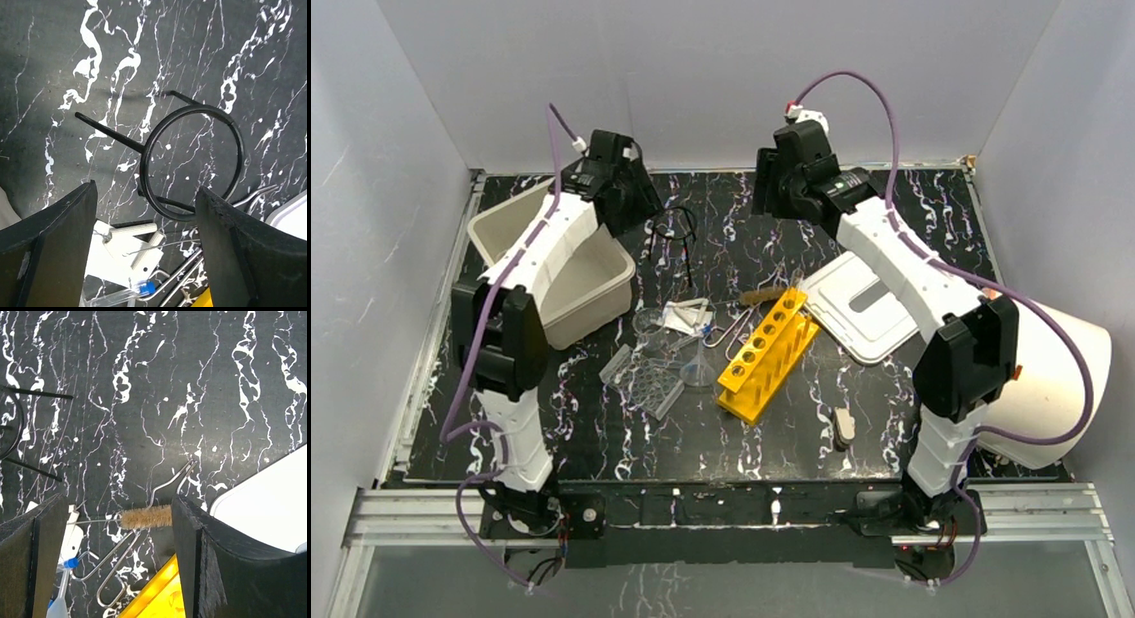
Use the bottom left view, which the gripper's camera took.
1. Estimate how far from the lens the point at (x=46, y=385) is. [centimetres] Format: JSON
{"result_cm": 39.3}
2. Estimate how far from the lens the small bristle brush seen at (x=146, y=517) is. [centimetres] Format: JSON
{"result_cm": 35.0}
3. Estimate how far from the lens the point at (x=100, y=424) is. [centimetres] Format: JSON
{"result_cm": 38.1}
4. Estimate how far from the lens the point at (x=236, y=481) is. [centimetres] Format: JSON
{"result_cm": 35.5}
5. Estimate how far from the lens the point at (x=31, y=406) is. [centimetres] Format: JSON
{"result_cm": 39.6}
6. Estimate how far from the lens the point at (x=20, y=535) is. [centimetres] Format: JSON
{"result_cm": 8.4}
